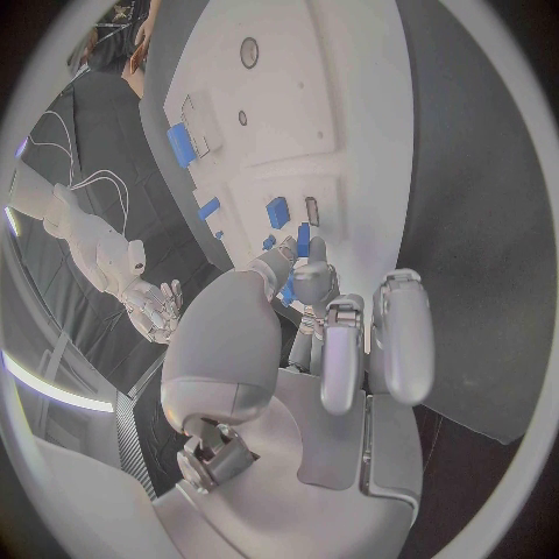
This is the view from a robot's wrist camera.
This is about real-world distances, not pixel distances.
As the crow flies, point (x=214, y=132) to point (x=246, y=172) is 6 cm.
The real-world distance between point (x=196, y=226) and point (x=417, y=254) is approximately 62 cm.
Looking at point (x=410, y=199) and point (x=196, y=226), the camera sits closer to point (x=410, y=199).
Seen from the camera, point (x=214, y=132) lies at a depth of 15 cm.
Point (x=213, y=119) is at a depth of 14 cm.
